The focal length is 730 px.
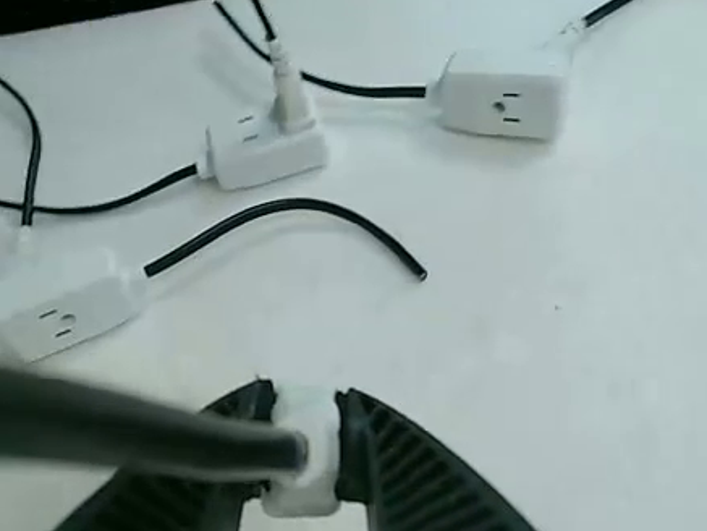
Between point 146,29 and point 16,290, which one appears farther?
point 146,29

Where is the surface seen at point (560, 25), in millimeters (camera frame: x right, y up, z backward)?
(87, 101, -320)

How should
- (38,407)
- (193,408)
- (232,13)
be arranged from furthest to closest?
(232,13), (193,408), (38,407)

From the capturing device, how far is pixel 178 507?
96 mm

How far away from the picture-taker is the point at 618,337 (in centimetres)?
23.9

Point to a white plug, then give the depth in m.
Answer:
[303, 483], 0.116 m

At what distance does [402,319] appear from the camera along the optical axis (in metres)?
0.26

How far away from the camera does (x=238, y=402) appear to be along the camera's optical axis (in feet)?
0.40

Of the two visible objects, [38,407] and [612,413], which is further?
[612,413]

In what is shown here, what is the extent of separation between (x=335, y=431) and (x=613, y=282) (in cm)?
15.9

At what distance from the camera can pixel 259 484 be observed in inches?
4.60

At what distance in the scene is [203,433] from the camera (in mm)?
84

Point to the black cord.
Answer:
[16, 416]

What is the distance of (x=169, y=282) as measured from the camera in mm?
281

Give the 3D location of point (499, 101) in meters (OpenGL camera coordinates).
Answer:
(0.054, 0.061, -0.278)

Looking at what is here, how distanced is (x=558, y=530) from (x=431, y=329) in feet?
0.24

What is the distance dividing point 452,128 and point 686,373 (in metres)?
0.13

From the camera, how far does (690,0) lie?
0.32 m

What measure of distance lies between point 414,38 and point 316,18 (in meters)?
0.05

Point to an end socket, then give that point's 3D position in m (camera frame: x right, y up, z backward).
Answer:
(500, 94), at (0.054, 0.062, -0.275)

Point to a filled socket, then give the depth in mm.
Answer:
(266,151), 284 mm
